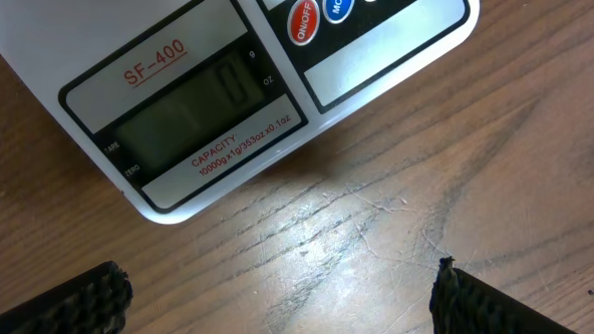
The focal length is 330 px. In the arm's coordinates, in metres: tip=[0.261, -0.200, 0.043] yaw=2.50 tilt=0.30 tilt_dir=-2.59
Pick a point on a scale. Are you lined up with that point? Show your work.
Scale: at (192, 80)
Going straight down, the gripper lands at: (268, 223)
Offset right in the picture ≈ -0.028 m
Offset up in the picture ≈ 0.060 m
Picture right, in the arm's axes = (cos(yaw), sin(yaw)) = (cos(2.50), sin(2.50)) = (-0.801, 0.598)
Picture up, in the arm's axes = (-sin(yaw), cos(yaw)) = (-0.598, -0.801)
Move = offset right * picture right + offset up * picture up = -0.028 * (-0.801, 0.598) + 0.060 * (-0.598, -0.801) = (-0.013, -0.065) m
Goal = tip + move = (0.261, -0.200) + (-0.013, -0.065) = (0.248, -0.265) m
Distance to move = sqrt((-0.013)^2 + (-0.065)^2) = 0.066 m
Lined up (within 0.02 m)? 0.066 >= 0.02, so no
